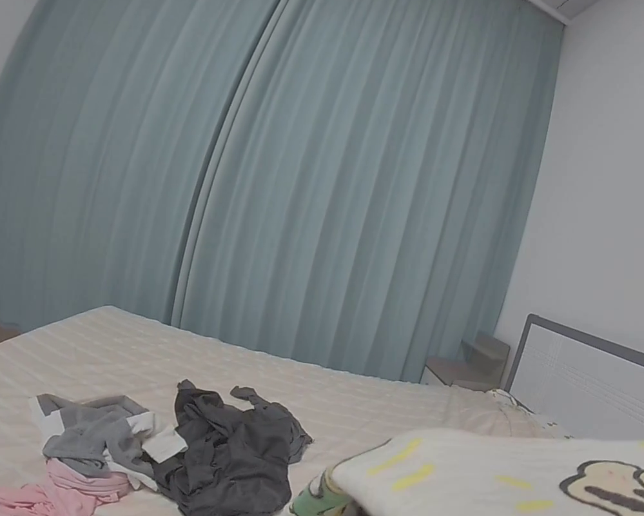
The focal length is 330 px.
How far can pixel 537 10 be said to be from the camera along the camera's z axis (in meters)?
1.63

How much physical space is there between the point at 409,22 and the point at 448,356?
1966 millimetres

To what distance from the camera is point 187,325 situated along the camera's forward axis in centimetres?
167.8

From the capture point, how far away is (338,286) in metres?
1.71

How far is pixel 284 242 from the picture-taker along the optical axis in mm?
1687

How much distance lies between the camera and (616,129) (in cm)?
108.4

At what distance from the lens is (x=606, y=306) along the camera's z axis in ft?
3.17

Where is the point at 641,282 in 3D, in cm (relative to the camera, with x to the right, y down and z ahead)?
(110.8, 8.3, 82.1)

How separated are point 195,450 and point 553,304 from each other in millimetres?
1511

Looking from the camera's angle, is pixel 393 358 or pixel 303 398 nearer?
pixel 303 398

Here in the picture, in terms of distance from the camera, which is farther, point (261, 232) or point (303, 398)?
point (261, 232)

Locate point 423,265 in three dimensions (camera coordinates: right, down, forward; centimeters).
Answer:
(53.2, 3.8, 171.6)

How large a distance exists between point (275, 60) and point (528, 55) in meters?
1.54

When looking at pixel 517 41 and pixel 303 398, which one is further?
pixel 517 41

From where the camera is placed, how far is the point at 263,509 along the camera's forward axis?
0.53 meters

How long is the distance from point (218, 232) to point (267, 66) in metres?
0.87

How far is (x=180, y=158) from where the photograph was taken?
1.64 metres

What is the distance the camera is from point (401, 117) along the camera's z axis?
1662 mm

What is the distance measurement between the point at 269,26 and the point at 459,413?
2.02 m

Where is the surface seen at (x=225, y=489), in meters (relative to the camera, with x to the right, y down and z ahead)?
(-0.194, 0.405, 0.533)

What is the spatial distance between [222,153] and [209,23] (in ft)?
2.41
